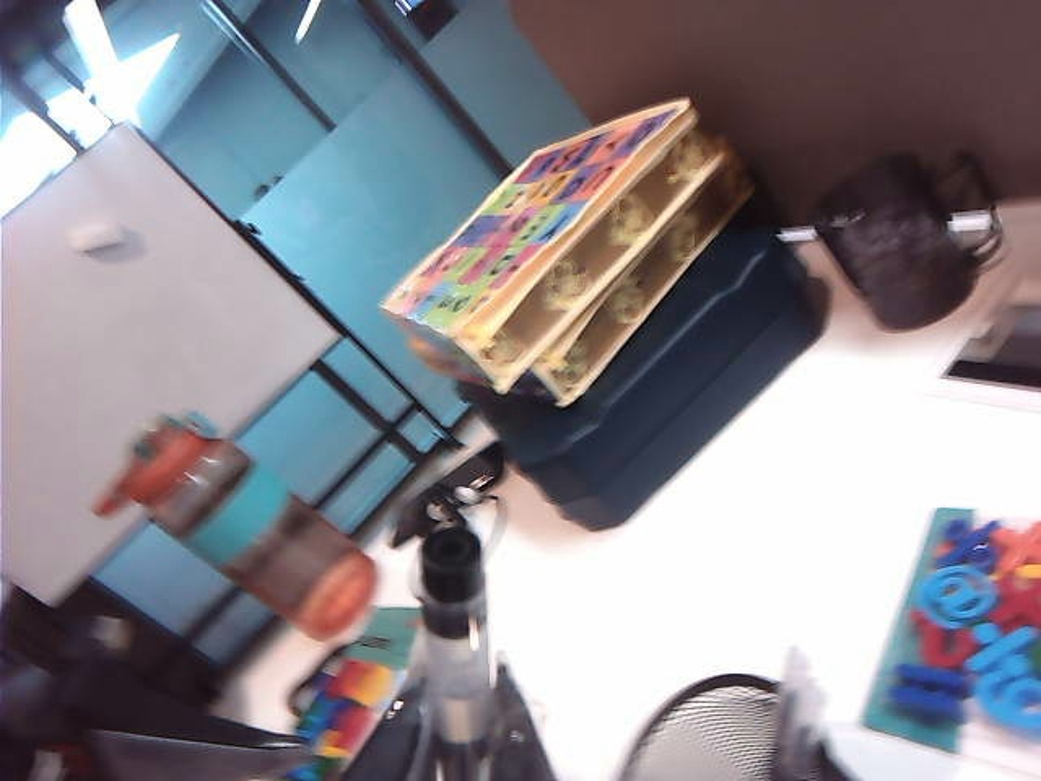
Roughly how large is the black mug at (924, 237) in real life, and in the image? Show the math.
Real span ≈ 11.3 cm
Endpoints: (874, 162), (965, 299)
Span in pixels = √((965 - 874)² + (299 - 162)²) = 164 px
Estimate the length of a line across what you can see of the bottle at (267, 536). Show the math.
Real span ≈ 26.7 cm
Endpoints: (131, 458), (371, 596)
Span in pixels = √((371 - 131)² + (596 - 458)²) = 277 px
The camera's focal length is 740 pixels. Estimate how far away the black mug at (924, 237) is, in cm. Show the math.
Distance = focal length · real span / span in pixels = 740 · 11.3 / 164 = 51.0 cm
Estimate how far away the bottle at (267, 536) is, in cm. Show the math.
Distance = focal length · real span / span in pixels = 740 · 26.7 / 277 = 71.3 cm
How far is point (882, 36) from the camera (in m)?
0.46
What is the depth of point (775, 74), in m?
0.55
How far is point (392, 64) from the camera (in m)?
3.21
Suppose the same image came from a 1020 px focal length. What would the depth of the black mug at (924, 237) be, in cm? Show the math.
Distance = focal length · real span / span in pixels = 1020 · 11.3 / 164 = 70.3 cm
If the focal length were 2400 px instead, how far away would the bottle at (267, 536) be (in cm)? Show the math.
Distance = focal length · real span / span in pixels = 2400 · 26.7 / 277 = 231.3 cm
